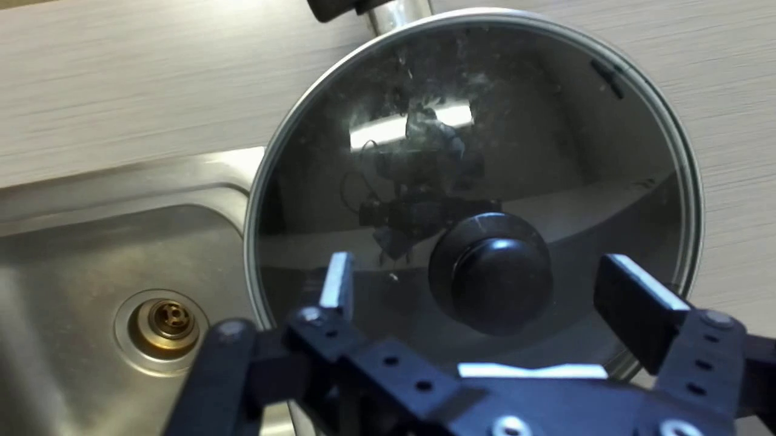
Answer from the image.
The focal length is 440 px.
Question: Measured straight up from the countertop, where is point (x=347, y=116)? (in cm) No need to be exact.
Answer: 11

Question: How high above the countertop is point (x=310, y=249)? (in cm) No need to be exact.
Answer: 11

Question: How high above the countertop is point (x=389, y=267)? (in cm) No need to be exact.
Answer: 12

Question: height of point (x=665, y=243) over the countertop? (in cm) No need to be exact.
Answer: 11

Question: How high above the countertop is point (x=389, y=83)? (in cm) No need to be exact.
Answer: 11

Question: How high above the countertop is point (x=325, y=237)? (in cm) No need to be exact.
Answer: 11

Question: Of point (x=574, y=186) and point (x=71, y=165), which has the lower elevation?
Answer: point (x=71, y=165)

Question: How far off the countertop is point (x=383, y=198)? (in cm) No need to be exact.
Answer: 11

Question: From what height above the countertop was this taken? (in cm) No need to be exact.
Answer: 33

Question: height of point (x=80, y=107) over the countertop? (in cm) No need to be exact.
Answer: 0

